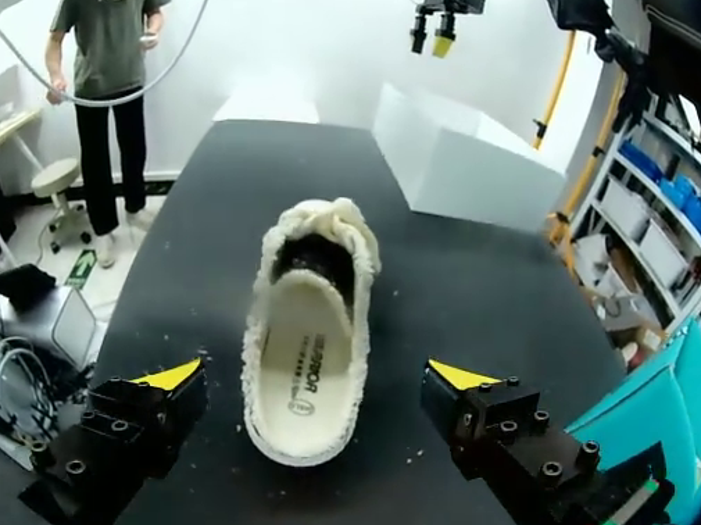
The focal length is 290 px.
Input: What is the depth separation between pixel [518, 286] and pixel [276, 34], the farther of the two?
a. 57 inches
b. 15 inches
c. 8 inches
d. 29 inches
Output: d
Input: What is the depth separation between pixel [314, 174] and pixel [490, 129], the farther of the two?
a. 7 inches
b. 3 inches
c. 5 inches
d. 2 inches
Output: a
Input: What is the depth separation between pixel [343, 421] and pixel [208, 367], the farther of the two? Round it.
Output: 2 inches
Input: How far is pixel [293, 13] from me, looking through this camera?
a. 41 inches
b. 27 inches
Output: a
